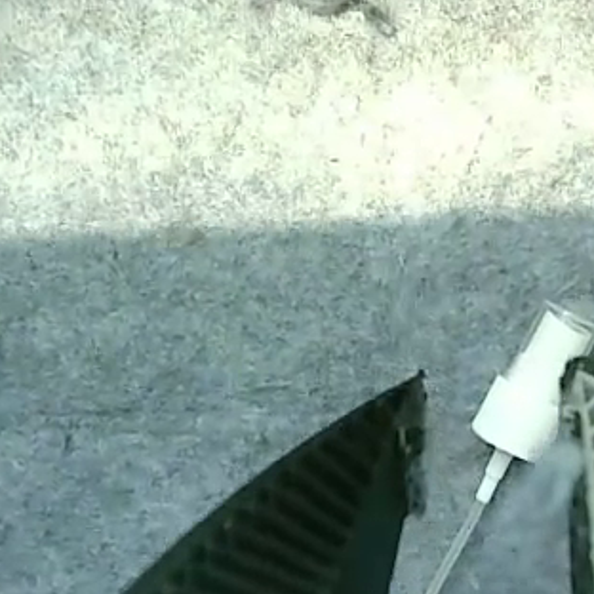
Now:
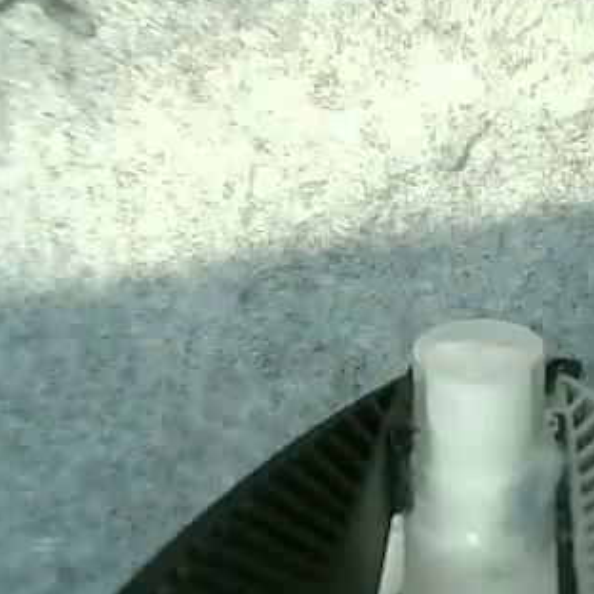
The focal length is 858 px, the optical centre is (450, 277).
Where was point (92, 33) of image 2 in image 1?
[393, 34]
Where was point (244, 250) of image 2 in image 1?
[463, 191]
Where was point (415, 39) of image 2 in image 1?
out of view
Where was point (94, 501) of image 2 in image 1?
[299, 382]
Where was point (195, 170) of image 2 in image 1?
[441, 131]
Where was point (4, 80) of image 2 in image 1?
[324, 58]
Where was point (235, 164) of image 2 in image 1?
[469, 130]
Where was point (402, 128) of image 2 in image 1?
[590, 117]
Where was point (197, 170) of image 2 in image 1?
[442, 131]
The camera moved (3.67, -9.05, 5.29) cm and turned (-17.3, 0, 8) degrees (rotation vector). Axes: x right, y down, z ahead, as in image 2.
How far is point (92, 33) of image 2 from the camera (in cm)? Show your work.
In image 1: (393, 34)
Lens distortion: small
Corrected for the turn = (393, 34) rotated by (17.3, 0, -8) degrees = (327, -269)
Parallax in y = -269 - 33 = -302 px
Pixels from centre = -269 - 277 = -546 px
Depth = (focal length · move down - pixels from centre · move ahead) / parallax = (858 · (-9.05) - (-546) · 5.29) / (-302) = (-7764.9 - (-2888.34)) / (-302) = -4876.56 / (-302) = 16.1 cm
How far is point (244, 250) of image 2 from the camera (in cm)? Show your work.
In image 1: (463, 191)
Lens distortion: small
Corrected for the turn = (463, 191) rotated by (17.3, 0, -8) degrees = (432, -88)
Parallax in y = -88 - 250 = -338 px
Pixels from centre = -88 - 277 = -365 px
Depth = (focal length · move down - pixels from centre · move ahead) / parallax = (858 · (-9.05) - (-365) · 5.29) / (-338) = (-7764.9 - (-1930.85)) / (-338) = -5834.05 / (-338) = 17.3 cm
